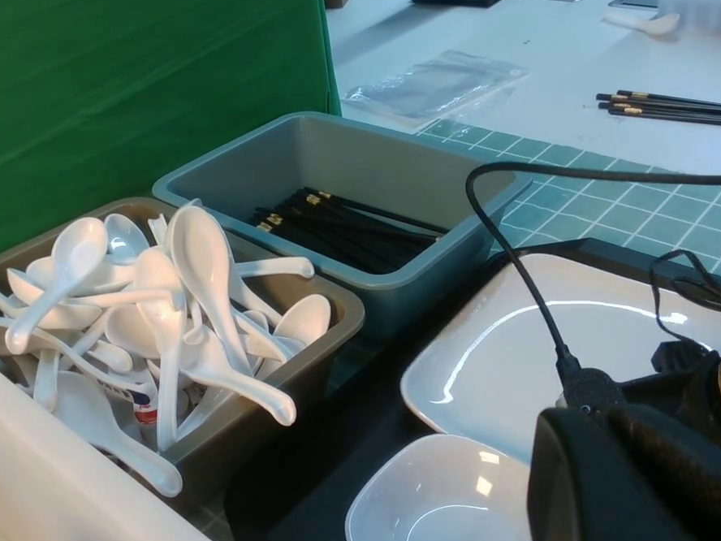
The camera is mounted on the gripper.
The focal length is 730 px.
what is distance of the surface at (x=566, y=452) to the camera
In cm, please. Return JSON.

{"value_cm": 10.3}

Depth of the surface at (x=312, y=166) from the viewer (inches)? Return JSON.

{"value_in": 33.3}

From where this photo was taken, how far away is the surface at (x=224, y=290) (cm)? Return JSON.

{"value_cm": 53.9}

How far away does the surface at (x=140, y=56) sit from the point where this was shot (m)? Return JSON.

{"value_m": 0.679}

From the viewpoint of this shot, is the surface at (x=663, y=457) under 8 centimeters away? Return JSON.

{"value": false}

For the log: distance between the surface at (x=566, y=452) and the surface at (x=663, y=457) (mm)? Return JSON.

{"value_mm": 12}

